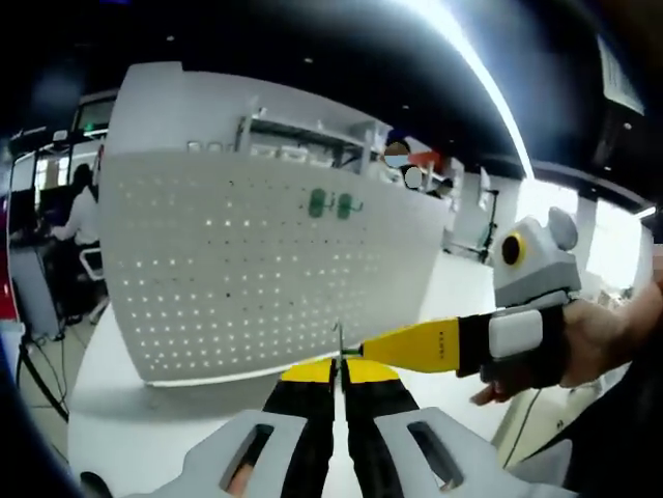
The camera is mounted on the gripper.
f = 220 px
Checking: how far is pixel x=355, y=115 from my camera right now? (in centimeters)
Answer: 301 centimeters
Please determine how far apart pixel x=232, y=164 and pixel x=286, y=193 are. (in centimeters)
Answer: 9 centimeters
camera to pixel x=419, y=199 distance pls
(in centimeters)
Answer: 46 centimeters
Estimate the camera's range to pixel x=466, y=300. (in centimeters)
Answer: 85 centimeters
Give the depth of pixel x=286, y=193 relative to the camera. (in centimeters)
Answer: 29 centimeters
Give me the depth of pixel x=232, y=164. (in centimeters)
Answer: 24 centimeters
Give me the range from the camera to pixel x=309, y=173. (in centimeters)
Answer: 30 centimeters
